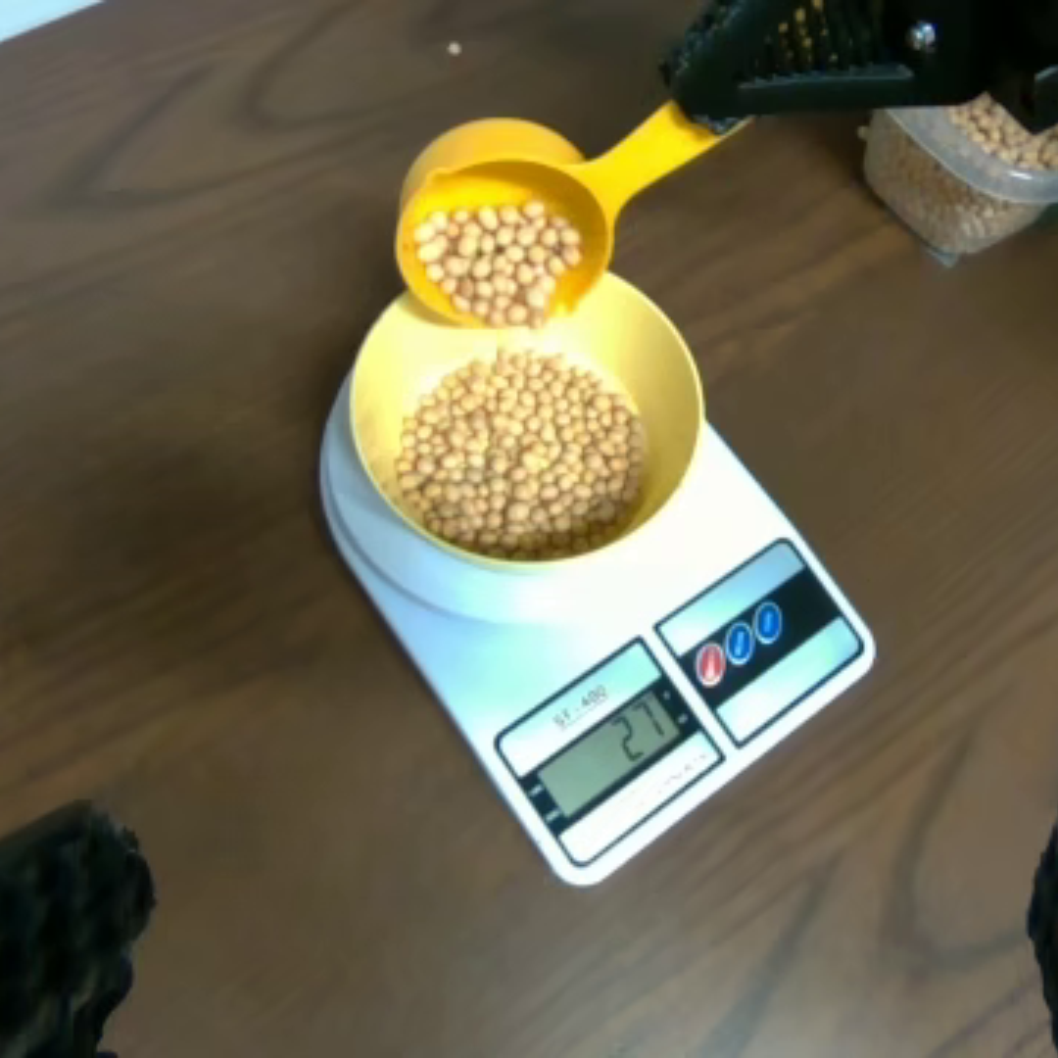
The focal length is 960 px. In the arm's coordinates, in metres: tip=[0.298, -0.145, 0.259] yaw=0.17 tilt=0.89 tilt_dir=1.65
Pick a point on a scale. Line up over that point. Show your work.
Scale: pixel (627, 671)
Spot straight below the gripper: (514, 935)
Gap right in the image ~ 0.037 m
Gap up in the image ~ 0.090 m
Image right, in the arm's axes = (cos(yaw), sin(yaw)) = (cos(0.17), sin(0.17)) = (0.986, 0.169)
Image up, in the arm's axes = (-sin(yaw), cos(yaw)) = (-0.169, 0.986)
Move = gap right * image right + gap up * image up = 0.037 * (0.986, 0.169) + 0.090 * (-0.169, 0.986) = (0.021, 0.095) m
New position = tip + move = (0.298, -0.145) + (0.021, 0.095) = (0.319, -0.050) m
Distance to move = sqrt(0.021**2 + 0.095**2) = 0.097 m
Lined up before moving (within 0.02 m)? 0.097 >= 0.02, so no
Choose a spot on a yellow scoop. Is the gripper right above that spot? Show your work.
Yellow scoop: pixel (495, 163)
Spot straight below the gripper: (514, 935)
Gap right in the image ~ -0.019 m
Gap up in the image ~ 0.196 m
Image right, in the arm's axes = (cos(yaw), sin(yaw)) = (cos(0.17), sin(0.17)) = (0.986, 0.169)
Image up, in the arm's axes = (-sin(yaw), cos(yaw)) = (-0.169, 0.986)
Move = gap right * image right + gap up * image up = -0.019 * (0.986, 0.169) + 0.196 * (-0.169, 0.986) = (-0.052, 0.190) m
New position = tip + move = (0.298, -0.145) + (-0.052, 0.190) = (0.246, 0.045) m
Distance to move = sqrt((-0.052)**2 + 0.190**2) = 0.197 m
Lined up (within 0.02 m)? 0.197 >= 0.02, so no
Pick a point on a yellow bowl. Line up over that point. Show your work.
Yellow bowl: pixel (612, 336)
Spot straight below the gripper: (514, 935)
Gap right in the image ~ 0.026 m
Gap up in the image ~ 0.207 m
Image right, in the arm's axes = (cos(yaw), sin(yaw)) = (cos(0.17), sin(0.17)) = (0.986, 0.169)
Image up, in the arm's axes = (-sin(yaw), cos(yaw)) = (-0.169, 0.986)
Move = gap right * image right + gap up * image up = 0.026 * (0.986, 0.169) + 0.207 * (-0.169, 0.986) = (-0.009, 0.208) m
New position = tip + move = (0.298, -0.145) + (-0.009, 0.208) = (0.289, 0.063) m
Distance to move = sqrt((-0.009)**2 + 0.208**2) = 0.208 m
Lined up before moving (within 0.02 m)? 0.208 >= 0.02, so no
